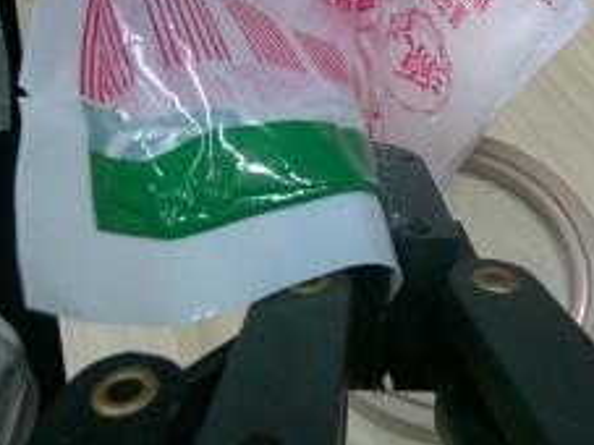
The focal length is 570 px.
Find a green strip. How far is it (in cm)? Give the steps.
Position in the image: (244, 171)
Edges: (95, 201), (373, 152)
Apparent span = √((373 − 95)² + (201 − 152)²) = 282 px
Actual span ≈ 4.3 cm
Distance from the camera = focal length × actual span / apparent span = 570 × 4.3 / 282 = 8.7 cm
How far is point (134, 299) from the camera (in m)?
0.076
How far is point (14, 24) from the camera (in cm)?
36.0
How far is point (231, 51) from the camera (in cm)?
9.0
